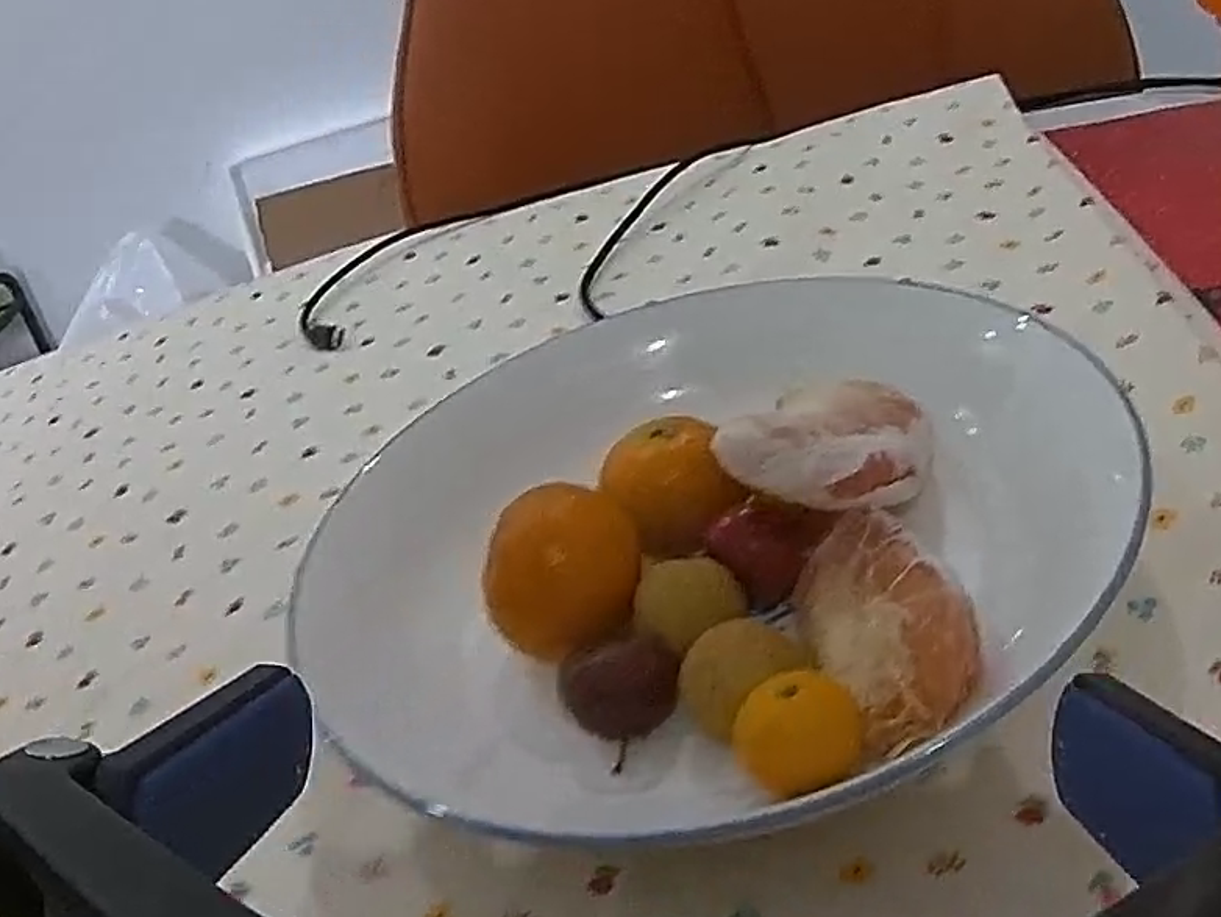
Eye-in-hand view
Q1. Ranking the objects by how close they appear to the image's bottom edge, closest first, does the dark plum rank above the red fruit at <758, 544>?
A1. yes

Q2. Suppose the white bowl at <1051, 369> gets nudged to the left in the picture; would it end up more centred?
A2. yes

